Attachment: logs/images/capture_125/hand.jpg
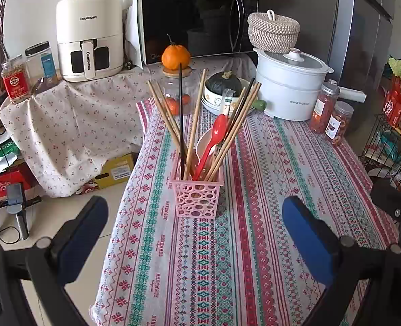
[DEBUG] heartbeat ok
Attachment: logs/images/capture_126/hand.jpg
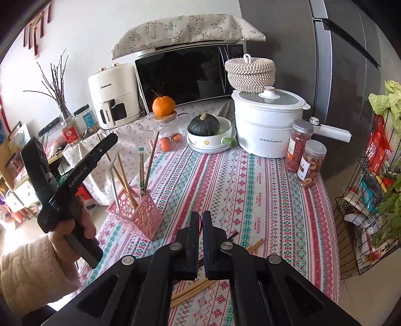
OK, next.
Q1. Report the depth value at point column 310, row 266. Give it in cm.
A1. approx. 20.7 centimetres

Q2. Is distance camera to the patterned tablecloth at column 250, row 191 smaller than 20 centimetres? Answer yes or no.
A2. no

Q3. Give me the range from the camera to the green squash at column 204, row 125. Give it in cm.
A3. approx. 46.4 centimetres

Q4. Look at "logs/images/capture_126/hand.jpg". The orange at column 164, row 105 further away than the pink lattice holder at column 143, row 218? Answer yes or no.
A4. yes

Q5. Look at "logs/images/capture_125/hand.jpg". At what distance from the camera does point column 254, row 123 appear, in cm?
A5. approx. 57.3 centimetres

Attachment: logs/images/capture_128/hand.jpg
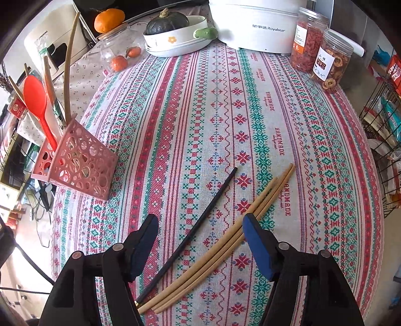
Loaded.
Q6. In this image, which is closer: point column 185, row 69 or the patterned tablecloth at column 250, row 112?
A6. the patterned tablecloth at column 250, row 112

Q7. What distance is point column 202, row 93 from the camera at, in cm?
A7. approx. 21.5 centimetres

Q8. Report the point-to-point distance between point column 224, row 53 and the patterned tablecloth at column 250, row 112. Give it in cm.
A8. approx. 18.7 centimetres

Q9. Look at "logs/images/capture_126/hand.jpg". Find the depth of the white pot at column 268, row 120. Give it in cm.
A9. approx. 35.4 centimetres

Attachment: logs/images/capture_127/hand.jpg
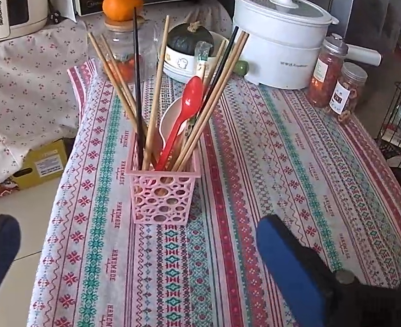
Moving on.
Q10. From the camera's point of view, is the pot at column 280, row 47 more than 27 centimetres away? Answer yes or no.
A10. yes

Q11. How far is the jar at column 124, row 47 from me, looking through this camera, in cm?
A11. approx. 51.7 centimetres

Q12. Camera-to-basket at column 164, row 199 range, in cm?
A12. approx. 31.3 centimetres

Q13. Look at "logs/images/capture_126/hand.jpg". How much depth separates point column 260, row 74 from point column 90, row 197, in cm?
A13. approx. 52.1 centimetres

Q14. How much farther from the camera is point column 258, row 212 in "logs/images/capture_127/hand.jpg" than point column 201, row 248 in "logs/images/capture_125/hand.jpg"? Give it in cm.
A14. 6.3 centimetres

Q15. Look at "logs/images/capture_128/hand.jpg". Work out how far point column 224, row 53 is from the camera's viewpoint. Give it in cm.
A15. approx. 25.1 centimetres

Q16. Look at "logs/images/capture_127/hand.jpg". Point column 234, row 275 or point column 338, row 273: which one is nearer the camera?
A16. point column 338, row 273

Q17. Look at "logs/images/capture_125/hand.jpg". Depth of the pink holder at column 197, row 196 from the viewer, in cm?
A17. approx. 31.8 centimetres

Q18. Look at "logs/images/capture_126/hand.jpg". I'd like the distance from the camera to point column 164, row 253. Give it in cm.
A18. approx. 7.2 centimetres

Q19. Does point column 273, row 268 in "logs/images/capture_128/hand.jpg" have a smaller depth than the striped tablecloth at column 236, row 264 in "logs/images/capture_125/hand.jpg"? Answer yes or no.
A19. yes

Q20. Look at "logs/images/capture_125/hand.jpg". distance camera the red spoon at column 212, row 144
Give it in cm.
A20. approx. 30.6 centimetres

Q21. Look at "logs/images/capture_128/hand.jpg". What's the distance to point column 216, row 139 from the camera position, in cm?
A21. approx. 18.5 centimetres

